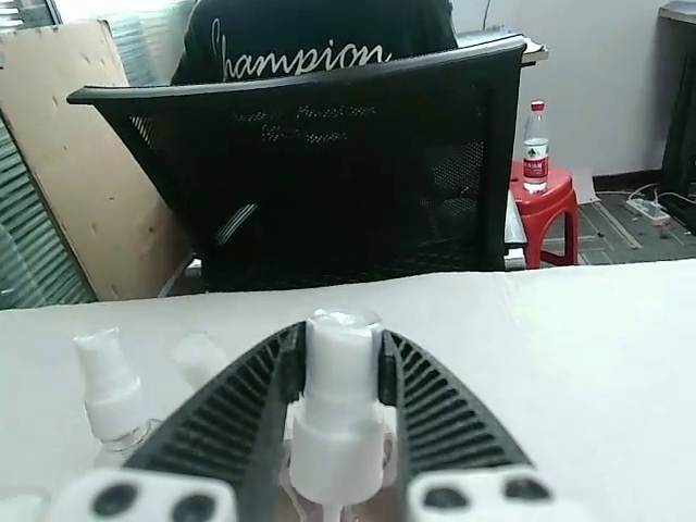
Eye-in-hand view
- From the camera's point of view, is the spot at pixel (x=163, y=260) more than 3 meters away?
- nope
